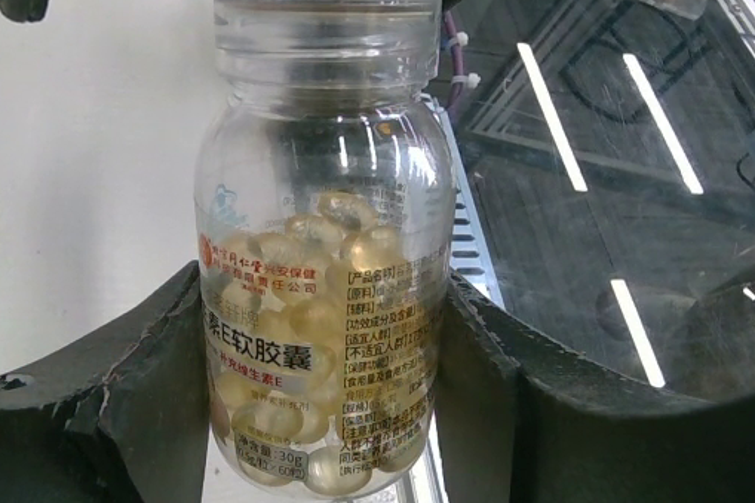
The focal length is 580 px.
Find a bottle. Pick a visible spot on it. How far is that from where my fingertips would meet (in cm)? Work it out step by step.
Where the fingertips would meet: pixel (325, 277), depth ≈ 14.9 cm
Bottle: pixel (327, 178), depth ≈ 9.3 cm
Ahead = object depth - fingertip depth = 9.3 - 14.9 = -5.6 cm
Right of the fingertips ≈ 0.0 cm
Down from the fingertips ≈ -2.2 cm
Total distance = √(ahead² + right² + down²) = √((-5.6)² + 0.0² + (-2.2)²) = 6.0 cm
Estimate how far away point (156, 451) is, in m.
0.09
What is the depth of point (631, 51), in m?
0.51
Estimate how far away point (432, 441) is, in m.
0.28
